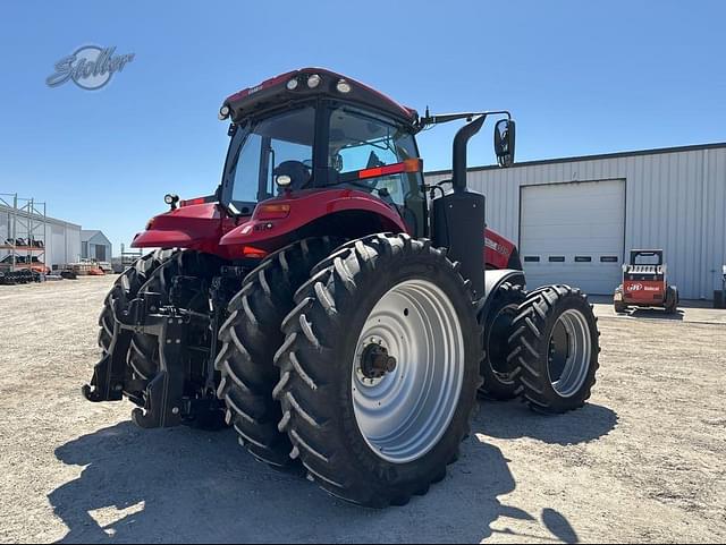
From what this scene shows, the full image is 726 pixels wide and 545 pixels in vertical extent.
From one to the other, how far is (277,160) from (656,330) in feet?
34.2

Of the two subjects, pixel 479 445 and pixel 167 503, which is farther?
pixel 479 445

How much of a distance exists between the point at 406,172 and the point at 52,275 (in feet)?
121

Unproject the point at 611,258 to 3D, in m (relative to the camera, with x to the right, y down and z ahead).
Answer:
(9.31, -0.51, 19.14)

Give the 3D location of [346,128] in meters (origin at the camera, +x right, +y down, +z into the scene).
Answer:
(-0.12, -1.05, 3.72)

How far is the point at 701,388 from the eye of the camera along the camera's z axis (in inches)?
230

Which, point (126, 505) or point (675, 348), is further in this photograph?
point (675, 348)

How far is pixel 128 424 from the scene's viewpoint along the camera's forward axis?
4.34 metres

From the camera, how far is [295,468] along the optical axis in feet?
9.37

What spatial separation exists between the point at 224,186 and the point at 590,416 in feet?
12.7

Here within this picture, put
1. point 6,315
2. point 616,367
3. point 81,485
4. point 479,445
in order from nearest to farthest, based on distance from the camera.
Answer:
point 81,485, point 479,445, point 616,367, point 6,315

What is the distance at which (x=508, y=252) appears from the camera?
20.0 feet

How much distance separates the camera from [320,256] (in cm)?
315

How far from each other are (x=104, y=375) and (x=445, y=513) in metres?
2.44

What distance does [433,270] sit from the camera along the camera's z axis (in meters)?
3.18

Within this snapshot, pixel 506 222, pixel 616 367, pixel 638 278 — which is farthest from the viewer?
pixel 506 222

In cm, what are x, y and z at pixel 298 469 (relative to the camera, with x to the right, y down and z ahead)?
(-36, 110, 286)

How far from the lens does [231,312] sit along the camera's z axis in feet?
9.36

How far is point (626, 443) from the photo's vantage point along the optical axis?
3.98 metres

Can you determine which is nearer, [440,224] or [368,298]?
[368,298]

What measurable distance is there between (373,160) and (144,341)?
218cm

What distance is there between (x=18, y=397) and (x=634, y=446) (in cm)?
565

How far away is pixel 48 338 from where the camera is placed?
29.0 ft
